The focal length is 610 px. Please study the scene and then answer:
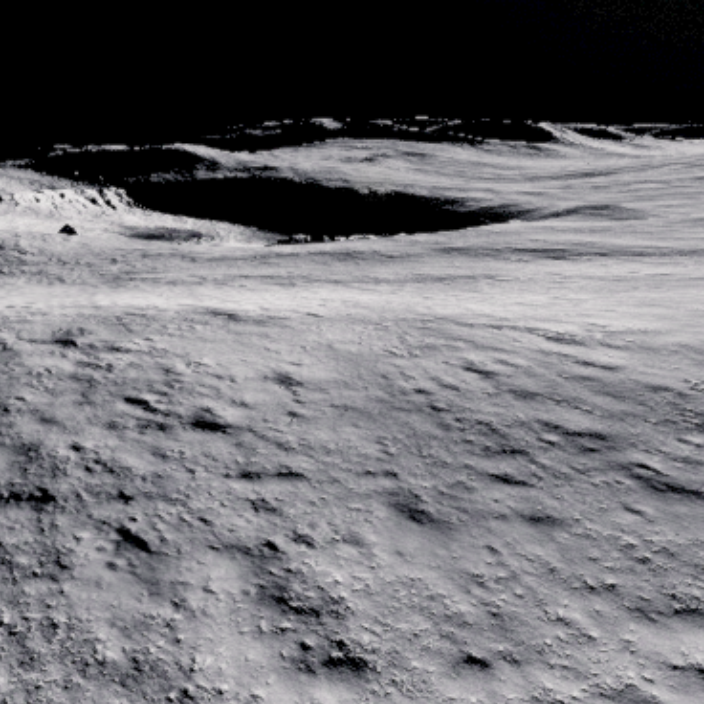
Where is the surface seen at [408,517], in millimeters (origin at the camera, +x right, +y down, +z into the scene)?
(785, 2448, 9550)

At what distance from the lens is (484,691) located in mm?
6629

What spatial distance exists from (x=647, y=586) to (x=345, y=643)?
389 centimetres

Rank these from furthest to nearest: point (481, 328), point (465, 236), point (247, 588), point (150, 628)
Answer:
point (465, 236), point (481, 328), point (247, 588), point (150, 628)

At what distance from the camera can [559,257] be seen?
5098 centimetres

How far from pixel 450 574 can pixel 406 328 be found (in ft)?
43.2

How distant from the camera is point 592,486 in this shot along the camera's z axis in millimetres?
10524

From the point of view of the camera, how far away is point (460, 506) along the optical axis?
9882 mm

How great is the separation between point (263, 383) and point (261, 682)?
880cm

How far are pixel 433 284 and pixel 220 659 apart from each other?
110ft

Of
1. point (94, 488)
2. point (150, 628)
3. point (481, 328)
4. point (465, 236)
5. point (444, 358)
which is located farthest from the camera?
point (465, 236)

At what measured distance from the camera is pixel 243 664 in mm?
6795

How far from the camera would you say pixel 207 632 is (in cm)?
720

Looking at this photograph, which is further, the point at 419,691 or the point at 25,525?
the point at 25,525

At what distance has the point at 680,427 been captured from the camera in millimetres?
12697

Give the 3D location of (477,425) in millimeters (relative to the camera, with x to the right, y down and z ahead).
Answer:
(2412, 1416, 12696)

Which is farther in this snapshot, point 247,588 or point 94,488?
point 94,488

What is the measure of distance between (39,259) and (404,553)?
2339 inches

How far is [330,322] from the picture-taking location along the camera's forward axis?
21834 mm

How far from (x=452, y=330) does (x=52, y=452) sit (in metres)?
13.2

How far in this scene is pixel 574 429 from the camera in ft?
41.2

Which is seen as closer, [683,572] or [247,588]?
[247,588]

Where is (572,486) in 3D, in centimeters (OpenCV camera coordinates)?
(348, 212, 1051)
